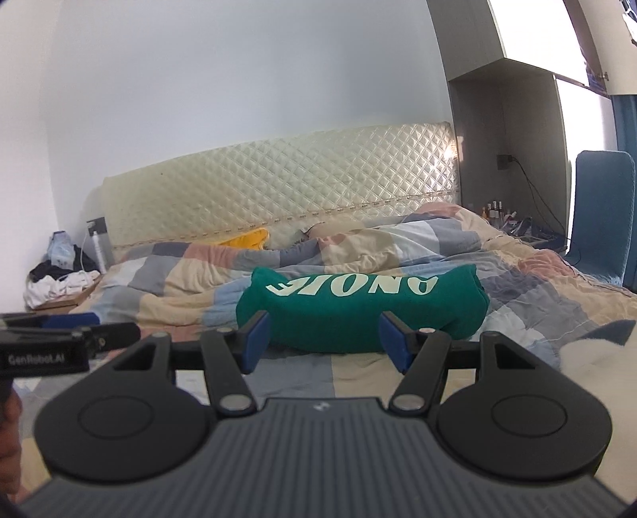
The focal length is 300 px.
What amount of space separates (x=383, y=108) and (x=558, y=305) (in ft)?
4.116

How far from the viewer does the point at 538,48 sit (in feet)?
3.115

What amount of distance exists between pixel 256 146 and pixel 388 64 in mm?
845

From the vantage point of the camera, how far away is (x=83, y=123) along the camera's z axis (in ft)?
3.774

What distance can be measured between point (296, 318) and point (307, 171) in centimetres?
92.3

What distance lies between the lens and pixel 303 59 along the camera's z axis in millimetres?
1285

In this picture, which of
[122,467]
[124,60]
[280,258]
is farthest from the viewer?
[124,60]

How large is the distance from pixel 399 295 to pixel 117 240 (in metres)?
1.385

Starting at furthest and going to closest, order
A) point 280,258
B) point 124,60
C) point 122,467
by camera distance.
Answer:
point 124,60, point 280,258, point 122,467

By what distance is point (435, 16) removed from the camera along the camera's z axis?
1.242 m

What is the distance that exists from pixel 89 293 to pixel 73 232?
52.2 cm

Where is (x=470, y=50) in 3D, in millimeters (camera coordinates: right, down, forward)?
(737, -998, 1109)

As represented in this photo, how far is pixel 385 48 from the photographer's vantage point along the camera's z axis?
132.6 cm

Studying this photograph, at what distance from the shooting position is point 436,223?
960 millimetres

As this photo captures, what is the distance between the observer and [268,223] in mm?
1302

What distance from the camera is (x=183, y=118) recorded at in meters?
1.251

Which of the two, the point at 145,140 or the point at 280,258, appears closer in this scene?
the point at 280,258

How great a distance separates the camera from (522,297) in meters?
0.557

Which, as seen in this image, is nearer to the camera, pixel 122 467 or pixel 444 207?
pixel 122 467

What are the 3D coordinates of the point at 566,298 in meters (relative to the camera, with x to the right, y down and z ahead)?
(0.530, 0.106, 0.482)

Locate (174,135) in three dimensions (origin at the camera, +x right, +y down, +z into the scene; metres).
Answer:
(-0.736, -0.563, 1.260)

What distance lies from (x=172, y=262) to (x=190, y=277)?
11.2cm

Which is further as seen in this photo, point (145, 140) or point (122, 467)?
point (145, 140)
